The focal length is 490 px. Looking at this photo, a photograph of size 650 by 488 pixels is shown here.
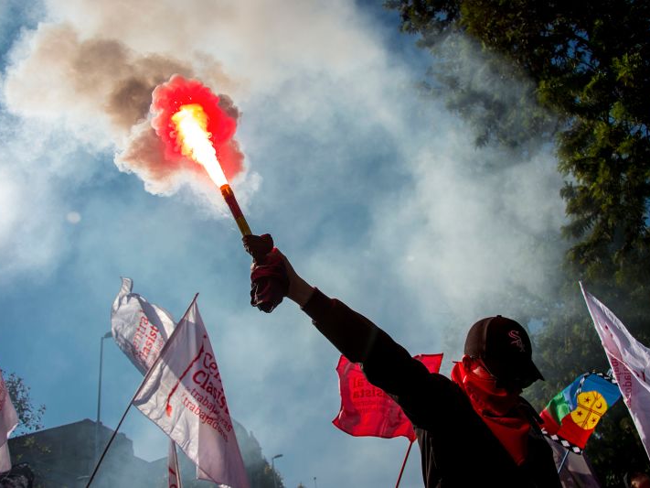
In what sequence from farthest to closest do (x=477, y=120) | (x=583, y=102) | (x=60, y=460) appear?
1. (x=60, y=460)
2. (x=477, y=120)
3. (x=583, y=102)

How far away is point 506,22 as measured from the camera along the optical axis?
10.3 m

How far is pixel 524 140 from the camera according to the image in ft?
48.1

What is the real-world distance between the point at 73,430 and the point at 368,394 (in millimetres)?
34285

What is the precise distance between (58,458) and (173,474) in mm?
32610

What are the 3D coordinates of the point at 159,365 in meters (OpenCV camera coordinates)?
(-2.06, 1.51, 6.02)

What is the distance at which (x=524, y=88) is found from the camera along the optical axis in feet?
39.2

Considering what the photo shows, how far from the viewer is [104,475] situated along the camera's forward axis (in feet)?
115

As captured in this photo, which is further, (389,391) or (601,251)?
(601,251)

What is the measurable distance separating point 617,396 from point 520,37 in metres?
7.20

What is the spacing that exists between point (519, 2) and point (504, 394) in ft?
34.0

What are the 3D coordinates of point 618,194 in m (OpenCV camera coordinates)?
(5.45, -0.92, 9.31)

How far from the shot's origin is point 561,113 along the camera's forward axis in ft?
33.6

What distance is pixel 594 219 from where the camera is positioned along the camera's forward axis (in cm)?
1060

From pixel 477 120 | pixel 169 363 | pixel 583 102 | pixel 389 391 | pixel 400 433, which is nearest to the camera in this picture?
pixel 389 391

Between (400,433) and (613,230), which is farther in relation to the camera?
(613,230)

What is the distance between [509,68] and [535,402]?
10.6m

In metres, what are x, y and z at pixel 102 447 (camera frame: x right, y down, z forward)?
(-15.29, 13.96, 33.22)

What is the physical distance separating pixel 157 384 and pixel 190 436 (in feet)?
2.46

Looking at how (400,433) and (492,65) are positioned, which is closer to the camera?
(400,433)

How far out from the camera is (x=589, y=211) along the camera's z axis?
1054cm

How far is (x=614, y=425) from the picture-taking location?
14.1 m

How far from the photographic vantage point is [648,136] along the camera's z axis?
8908 millimetres
